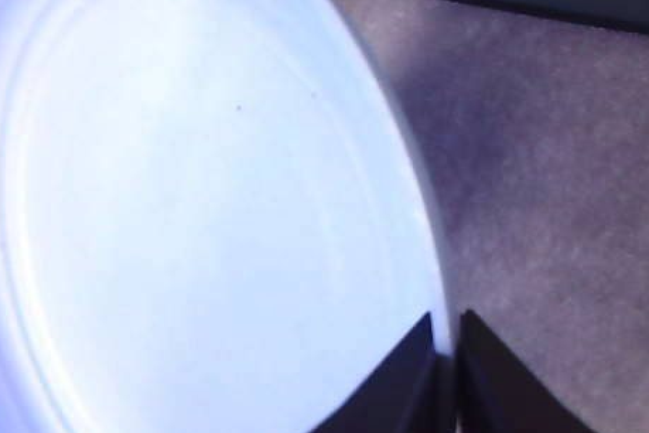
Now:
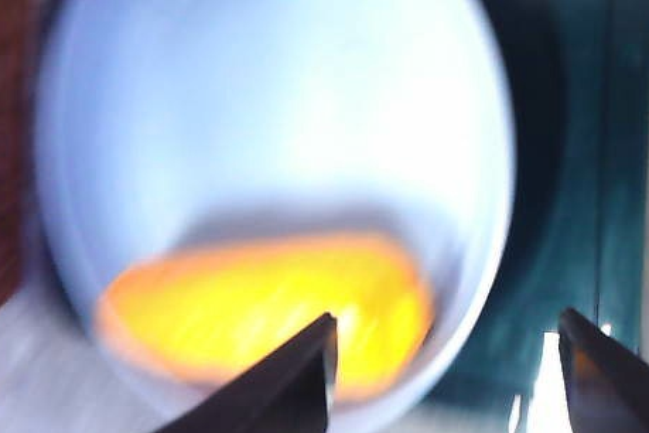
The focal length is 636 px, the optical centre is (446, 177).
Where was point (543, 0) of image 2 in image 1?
out of view
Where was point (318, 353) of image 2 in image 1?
on the gripper
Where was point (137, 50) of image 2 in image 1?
out of view
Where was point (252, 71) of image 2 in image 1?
out of view
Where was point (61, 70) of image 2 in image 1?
out of view
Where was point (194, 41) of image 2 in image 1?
out of view
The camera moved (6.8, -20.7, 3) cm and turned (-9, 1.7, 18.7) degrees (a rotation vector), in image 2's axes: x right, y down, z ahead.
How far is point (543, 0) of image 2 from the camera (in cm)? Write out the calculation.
Match in image 1: out of view, so can't triangulate
Depth by eye ≈ 19.8 cm
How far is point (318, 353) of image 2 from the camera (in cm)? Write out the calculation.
Match in image 1: it moves with the camera, so can't triangulate
Depth by eye ≈ 10.4 cm
